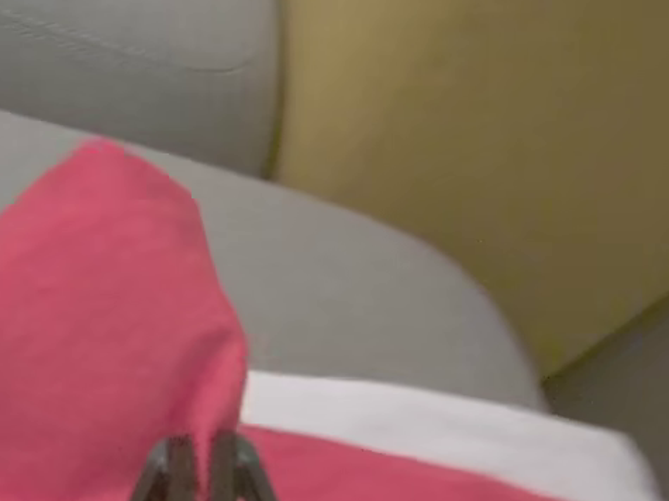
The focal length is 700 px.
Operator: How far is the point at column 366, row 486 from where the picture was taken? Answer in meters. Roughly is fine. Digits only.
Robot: 0.21
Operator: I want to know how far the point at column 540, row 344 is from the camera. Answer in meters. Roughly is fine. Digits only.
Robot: 0.54
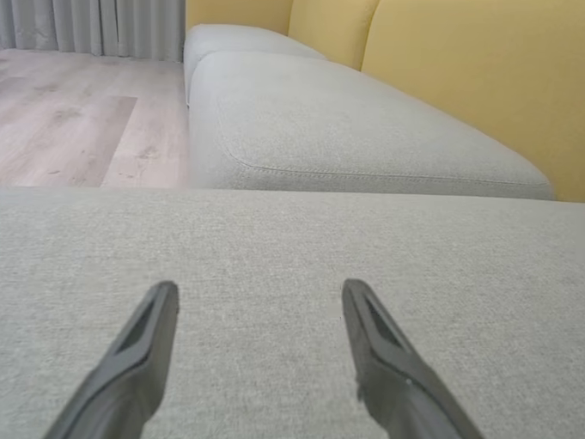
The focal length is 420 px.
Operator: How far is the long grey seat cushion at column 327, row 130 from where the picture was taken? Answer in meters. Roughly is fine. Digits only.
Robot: 0.66
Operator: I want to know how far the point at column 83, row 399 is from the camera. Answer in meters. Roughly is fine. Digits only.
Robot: 0.06
